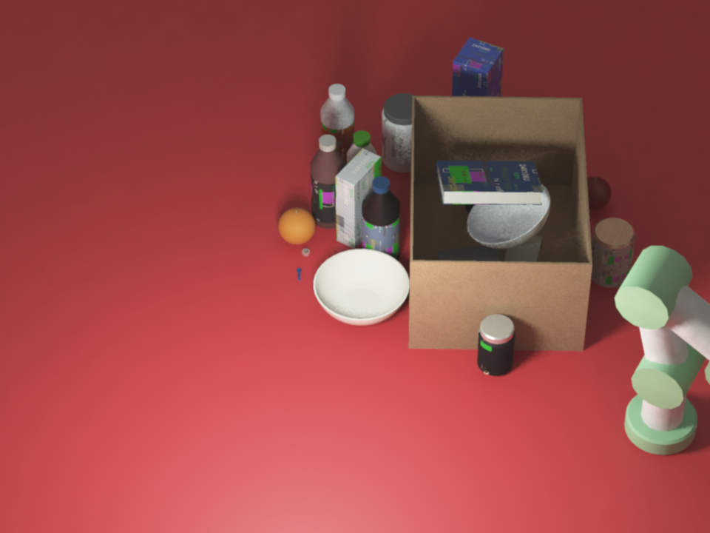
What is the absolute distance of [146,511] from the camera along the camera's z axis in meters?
3.583

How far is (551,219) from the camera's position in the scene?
4014 mm

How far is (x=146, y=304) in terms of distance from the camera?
12.748ft

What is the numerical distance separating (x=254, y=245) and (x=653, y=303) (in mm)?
860

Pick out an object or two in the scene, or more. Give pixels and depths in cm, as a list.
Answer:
- box (353,195): 387.0 cm

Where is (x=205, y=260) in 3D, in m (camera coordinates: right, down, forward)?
(-0.266, -0.011, 3.956)

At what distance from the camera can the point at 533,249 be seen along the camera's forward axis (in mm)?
3918

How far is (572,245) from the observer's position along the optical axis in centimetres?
397.1

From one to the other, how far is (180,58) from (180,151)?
0.844ft

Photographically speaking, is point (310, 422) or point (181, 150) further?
point (181, 150)

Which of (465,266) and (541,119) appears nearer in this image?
(465,266)

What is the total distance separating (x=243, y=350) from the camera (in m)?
3.813

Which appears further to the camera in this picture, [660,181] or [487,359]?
[660,181]

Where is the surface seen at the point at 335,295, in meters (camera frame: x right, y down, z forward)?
(-0.034, 0.050, 3.887)

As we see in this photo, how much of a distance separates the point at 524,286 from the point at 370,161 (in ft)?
1.287

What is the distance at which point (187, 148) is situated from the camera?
4149 mm

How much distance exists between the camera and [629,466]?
11.937ft

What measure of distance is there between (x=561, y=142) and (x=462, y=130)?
7.14 inches
